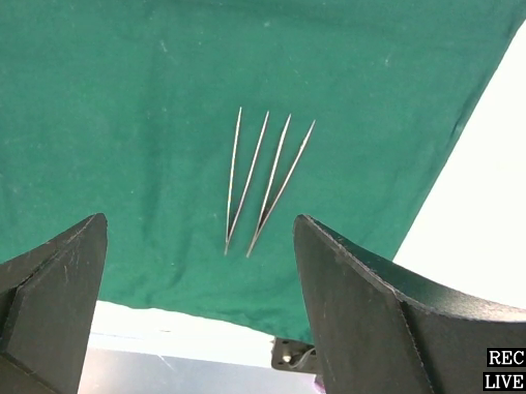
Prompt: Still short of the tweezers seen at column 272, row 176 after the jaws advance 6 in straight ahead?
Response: No.

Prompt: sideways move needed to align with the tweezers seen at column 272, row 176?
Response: Right 2.0 in.

